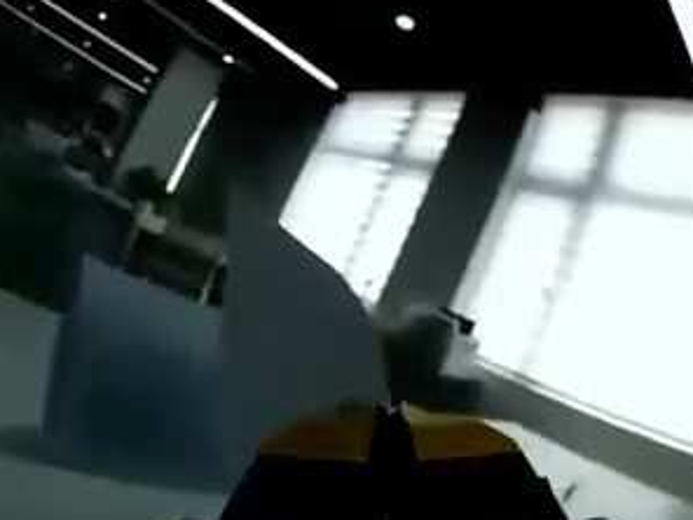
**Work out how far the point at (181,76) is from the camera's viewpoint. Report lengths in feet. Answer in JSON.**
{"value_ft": 18.0}

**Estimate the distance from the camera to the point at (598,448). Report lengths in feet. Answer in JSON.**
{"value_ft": 6.9}

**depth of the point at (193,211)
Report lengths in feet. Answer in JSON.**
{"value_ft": 19.3}

